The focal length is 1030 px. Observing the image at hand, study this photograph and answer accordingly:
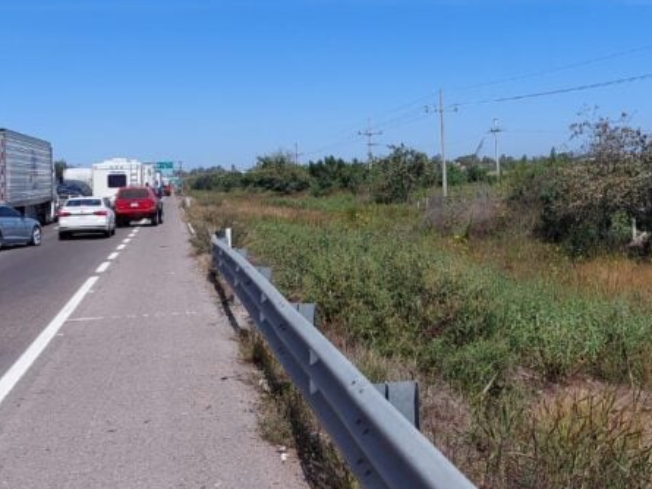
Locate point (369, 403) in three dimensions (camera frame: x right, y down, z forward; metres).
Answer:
(0.21, 0.74, 4.81)

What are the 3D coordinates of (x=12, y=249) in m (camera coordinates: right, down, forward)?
(-9.31, 0.13, 31.39)

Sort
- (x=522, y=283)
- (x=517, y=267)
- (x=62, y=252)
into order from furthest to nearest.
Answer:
(x=62, y=252) > (x=517, y=267) > (x=522, y=283)

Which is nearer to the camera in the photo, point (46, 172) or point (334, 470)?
point (334, 470)

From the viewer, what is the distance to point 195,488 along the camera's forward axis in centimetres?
615

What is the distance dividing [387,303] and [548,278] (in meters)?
7.83

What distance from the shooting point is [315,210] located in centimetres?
5323

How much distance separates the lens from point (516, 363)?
27.2 feet

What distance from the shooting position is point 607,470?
4.94 metres

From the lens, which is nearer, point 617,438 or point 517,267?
point 617,438

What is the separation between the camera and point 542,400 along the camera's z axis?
744 cm

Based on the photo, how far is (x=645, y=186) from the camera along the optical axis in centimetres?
2604

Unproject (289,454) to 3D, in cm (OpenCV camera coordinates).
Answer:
(-23, 137, 683)

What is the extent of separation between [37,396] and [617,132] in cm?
2109

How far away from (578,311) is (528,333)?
4.75 ft

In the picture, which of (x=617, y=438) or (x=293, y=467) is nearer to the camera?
(x=617, y=438)

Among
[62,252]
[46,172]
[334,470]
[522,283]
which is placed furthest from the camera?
[46,172]

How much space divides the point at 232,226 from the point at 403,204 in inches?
1254

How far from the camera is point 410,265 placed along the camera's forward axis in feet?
35.7

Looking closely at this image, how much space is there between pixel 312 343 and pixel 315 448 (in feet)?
2.79

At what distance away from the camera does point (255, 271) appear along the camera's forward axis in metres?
10.5

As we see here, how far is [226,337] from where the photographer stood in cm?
1205

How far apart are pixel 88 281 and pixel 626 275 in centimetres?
998
